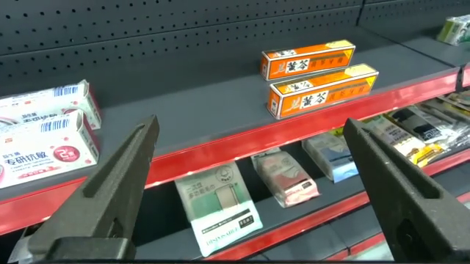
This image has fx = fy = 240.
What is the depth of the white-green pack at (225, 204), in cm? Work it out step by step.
Actual size ≈ 17.0 cm
Opposite edges: (188, 219), (249, 195)
Apparent size = √((249 - 188)² + (219 - 195)²) = 66 px
Distance from the camera = focal length · actual size / apparent size = 240 · 17.0 / 66 = 61.8 cm
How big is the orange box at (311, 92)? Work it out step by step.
Actual size ≈ 18.7 cm
Opposite edges: (268, 103), (376, 78)
Apparent size = √((376 - 268)² + (103 - 78)²) = 111 px
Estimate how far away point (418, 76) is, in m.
0.445
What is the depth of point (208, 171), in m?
0.651
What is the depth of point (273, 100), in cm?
37.2
